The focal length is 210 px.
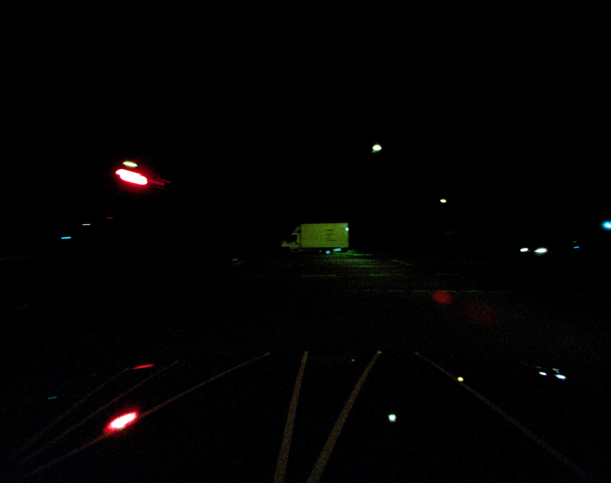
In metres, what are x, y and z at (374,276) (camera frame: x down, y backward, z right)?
(1.39, -9.02, 2.84)

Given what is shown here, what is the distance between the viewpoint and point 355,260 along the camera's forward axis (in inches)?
575

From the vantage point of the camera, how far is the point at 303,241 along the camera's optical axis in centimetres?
2046

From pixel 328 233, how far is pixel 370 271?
33.6ft

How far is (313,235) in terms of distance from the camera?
21.2 meters

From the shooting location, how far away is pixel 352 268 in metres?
11.1

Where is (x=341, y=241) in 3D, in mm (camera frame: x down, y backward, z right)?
(-202, -20147, 3317)

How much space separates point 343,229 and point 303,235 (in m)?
3.86

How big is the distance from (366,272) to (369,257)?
642cm

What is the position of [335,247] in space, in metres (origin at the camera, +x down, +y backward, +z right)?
(0.32, -20.69, 2.77)

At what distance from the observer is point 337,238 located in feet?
66.1

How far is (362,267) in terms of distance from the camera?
11417 mm

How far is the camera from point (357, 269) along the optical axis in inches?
427

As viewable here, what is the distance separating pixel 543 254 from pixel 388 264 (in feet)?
36.7

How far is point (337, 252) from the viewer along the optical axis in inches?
815

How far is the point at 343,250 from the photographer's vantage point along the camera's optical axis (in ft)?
70.2
